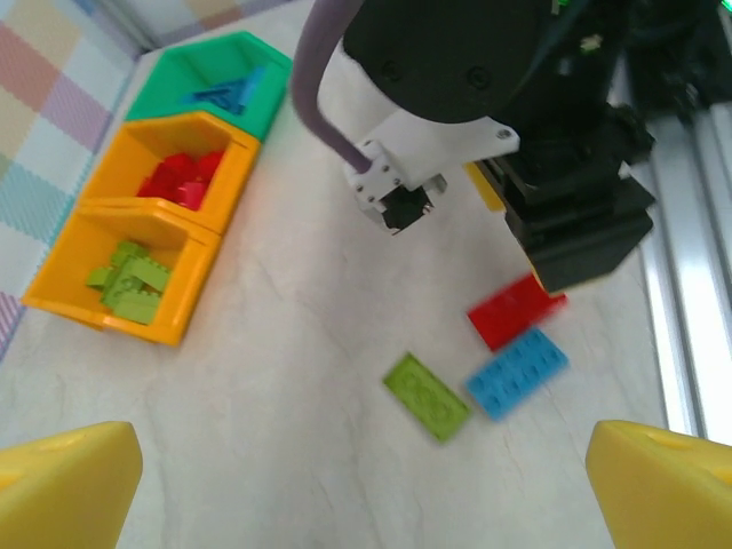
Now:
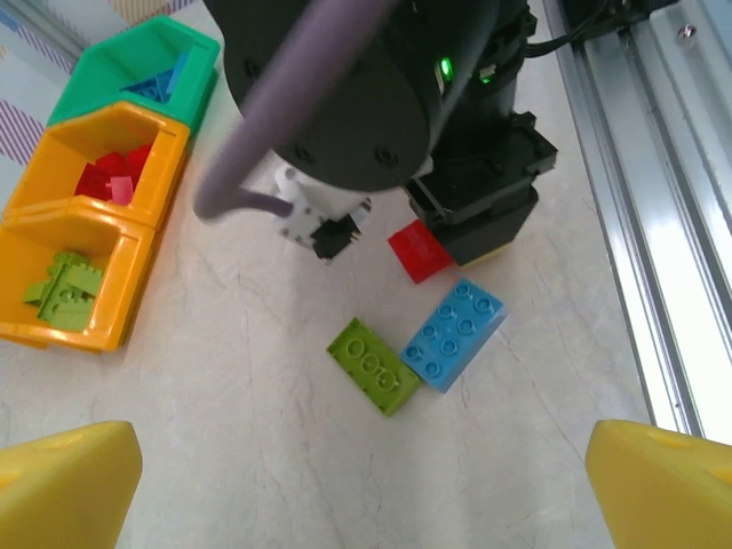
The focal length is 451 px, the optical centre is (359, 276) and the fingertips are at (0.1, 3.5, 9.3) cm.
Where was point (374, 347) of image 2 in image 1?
[427, 380]
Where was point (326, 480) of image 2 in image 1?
[371, 494]
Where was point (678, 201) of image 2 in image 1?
[718, 279]
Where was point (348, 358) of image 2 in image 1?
[401, 387]
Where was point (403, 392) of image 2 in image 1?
[454, 425]
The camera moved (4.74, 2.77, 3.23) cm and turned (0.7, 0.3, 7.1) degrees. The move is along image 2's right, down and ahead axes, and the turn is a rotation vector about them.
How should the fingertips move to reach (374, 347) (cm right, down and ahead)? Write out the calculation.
In image 1: (427, 380)
Lens distortion: small
Without the rotation = (427, 380) rotated by (-0.7, -0.3, -7.1) degrees = (437, 377)
Disparity in x = 437 - 374 = 63 px
Pixels from centre = 437 - 359 = 78 px
Depth = (focal length * move right - pixels from centre * move ahead) / disparity = (451 * 4.74 - 78 * 3.23) / 63 = (2137.74 - 251.94) / 63 = 1885.8 / 63 = 29.9 cm
Right of the camera = (x - centre x) * depth / focal length = (374 - 359) * 29.9 / 451 = 1.0 cm
Down from the camera = (y - centre y) * depth / focal length = (347 - 276) * 29.9 / 451 = 4.7 cm
From the fingertips = (right, down, depth) - fingertips = (1.0, 4.7, 29.9) - (0.1, 3.5, 9.3) = (0.9, 1.2, 20.6) cm
If I closed now, would that point be between the fingertips? no
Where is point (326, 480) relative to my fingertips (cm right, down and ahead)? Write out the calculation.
In image 1: (371, 494)
Lens distortion: small
Without the rotation = (371, 494) rotated by (-0.7, -0.3, -7.1) degrees = (396, 498)
Disparity in x = 396 - 326 = 70 px
Pixels from centre = 396 - 359 = 37 px
Depth = (focal length * move right - pixels from centre * move ahead) / disparity = (451 * 4.74 - 37 * 3.23) / 70 = (2137.74 - 119.51) / 70 = 2018.23 / 70 = 28.8 cm
Right of the camera = (x - centre x) * depth / focal length = (326 - 359) * 28.8 / 451 = -2.1 cm
Down from the camera = (y - centre y) * depth / focal length = (480 - 276) * 28.8 / 451 = 13.0 cm
From the fingertips = (right, down, depth) - fingertips = (-2.1, 13.0, 28.8) - (0.1, 3.5, 9.3) = (-2.2, 9.5, 19.5) cm
If I closed now, would that point be between the fingertips? no
